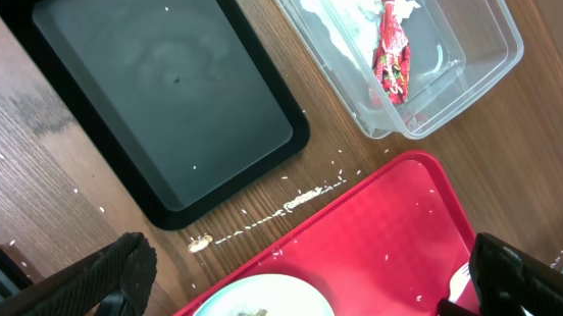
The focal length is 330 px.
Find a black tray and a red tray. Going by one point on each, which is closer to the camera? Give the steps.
Black tray: at (134, 34), depth ≈ 34.6 cm
Red tray: at (378, 250), depth ≈ 43.0 cm
Comparison: 34.6 < 43.0
Closer: black tray
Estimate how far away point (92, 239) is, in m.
0.337
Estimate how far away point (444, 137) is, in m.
0.463
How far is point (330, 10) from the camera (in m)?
0.363
